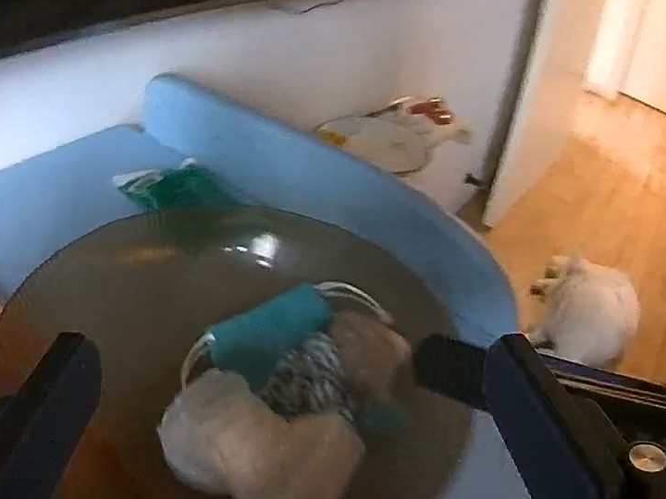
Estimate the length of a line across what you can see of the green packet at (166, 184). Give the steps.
Actual span ≈ 9.9 cm
Opposite edges: (117, 187), (218, 182)
Span in pixels = √((218 - 117)² + (187 - 182)²) = 101 px
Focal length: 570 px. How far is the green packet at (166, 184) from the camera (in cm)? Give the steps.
Depth = focal length · actual span / span in pixels = 570 · 9.9 / 101 = 55.9 cm
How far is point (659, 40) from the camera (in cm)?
299.1
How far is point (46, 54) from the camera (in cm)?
52.4
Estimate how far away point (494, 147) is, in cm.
194.5
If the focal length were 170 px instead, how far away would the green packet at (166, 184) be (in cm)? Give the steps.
Depth = focal length · actual span / span in pixels = 170 · 9.9 / 101 = 16.7 cm
